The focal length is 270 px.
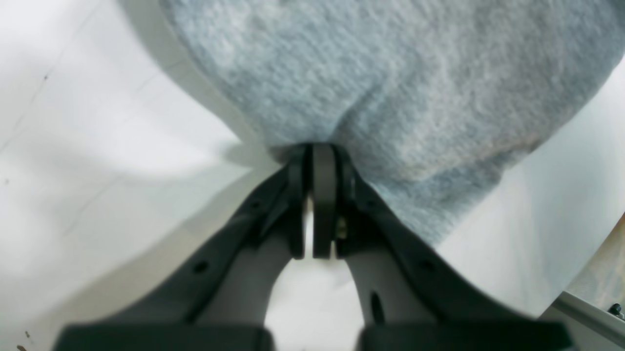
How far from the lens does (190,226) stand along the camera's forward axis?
0.11 m

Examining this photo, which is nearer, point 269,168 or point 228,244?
point 228,244

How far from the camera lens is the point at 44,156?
9.2 cm

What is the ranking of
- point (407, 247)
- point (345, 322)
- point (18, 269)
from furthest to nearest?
point (345, 322) → point (18, 269) → point (407, 247)

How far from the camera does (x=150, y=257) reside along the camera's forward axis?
10.6 centimetres

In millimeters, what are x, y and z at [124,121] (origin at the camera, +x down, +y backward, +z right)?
(-21, -96, -71)

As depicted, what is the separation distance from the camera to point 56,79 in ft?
0.29

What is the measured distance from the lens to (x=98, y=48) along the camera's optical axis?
0.294ft

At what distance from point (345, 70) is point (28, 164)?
0.390 feet

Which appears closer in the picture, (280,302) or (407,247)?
(407,247)

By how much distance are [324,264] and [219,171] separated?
0.212 feet

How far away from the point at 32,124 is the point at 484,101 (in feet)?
0.58

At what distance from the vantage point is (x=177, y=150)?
0.10 meters

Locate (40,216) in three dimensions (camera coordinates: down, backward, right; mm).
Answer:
(14, -94, -101)

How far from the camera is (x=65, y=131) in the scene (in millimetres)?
92

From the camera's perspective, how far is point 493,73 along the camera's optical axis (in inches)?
4.65

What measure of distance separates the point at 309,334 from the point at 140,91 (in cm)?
13.0

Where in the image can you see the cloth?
(391, 74)
